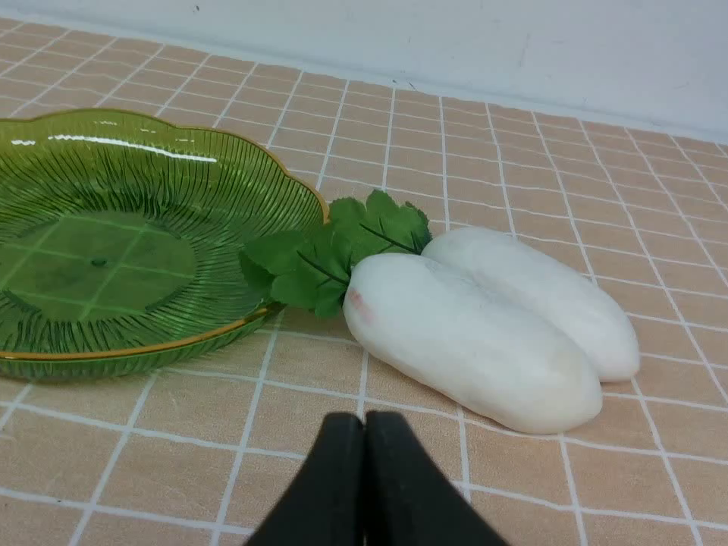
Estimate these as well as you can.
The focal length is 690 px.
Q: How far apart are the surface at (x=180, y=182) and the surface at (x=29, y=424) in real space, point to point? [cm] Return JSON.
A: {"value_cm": 19.9}
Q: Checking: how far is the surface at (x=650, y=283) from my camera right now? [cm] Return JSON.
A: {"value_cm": 46.1}
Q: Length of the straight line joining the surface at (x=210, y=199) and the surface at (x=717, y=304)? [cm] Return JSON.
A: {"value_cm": 33.3}
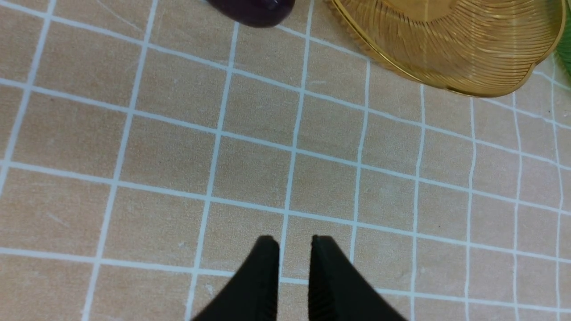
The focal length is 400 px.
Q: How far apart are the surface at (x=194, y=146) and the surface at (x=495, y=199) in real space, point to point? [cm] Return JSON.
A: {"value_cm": 22.7}
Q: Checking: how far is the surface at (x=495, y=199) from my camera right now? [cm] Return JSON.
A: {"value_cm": 30.6}
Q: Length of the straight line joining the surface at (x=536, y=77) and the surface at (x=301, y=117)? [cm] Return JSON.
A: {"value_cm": 23.3}
